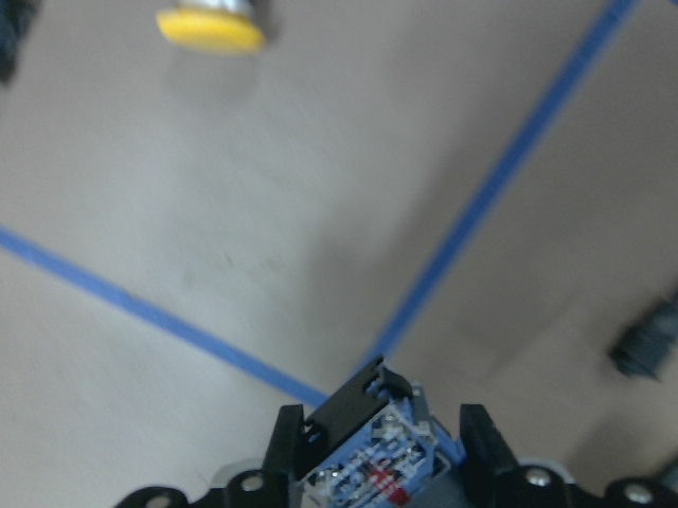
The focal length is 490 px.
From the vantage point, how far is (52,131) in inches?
9.19

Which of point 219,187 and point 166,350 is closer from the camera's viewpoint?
point 219,187

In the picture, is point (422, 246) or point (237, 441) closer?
point (422, 246)

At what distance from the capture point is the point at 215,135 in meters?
0.232

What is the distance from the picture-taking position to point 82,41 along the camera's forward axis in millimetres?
222

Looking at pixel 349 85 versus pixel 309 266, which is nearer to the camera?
pixel 349 85

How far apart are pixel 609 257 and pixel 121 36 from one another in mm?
252

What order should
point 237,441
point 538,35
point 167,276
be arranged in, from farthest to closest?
point 237,441 → point 167,276 → point 538,35

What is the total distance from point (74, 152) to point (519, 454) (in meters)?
0.277

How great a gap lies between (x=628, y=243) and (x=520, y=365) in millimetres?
80

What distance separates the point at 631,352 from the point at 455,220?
0.383 ft

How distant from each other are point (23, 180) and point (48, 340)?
85 mm

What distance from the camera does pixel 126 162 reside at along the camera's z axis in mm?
236

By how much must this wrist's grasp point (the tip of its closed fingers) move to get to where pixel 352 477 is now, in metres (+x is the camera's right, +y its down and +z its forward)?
(-0.010, -0.006, -0.046)

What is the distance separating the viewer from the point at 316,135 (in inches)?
9.07

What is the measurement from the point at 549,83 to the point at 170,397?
0.248 metres

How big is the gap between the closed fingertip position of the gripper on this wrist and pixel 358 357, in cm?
9.9

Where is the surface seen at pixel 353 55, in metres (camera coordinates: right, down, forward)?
(0.005, -0.090, 0.221)

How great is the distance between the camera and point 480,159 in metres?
0.231

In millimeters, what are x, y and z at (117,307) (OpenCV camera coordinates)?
(-117, 27, 256)

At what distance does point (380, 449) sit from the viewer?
0.124m

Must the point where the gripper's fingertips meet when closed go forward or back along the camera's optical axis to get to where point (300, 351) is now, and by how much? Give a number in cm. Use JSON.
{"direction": "forward", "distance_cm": 9.9}

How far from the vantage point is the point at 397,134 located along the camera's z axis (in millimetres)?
229

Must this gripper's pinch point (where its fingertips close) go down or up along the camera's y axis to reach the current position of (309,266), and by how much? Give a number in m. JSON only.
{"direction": "up", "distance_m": 0.052}

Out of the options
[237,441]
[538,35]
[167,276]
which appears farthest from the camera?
[237,441]

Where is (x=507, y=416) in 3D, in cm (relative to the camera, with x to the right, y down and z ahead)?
(8.9, 8.6, 26.3)

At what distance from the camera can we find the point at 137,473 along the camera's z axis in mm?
283
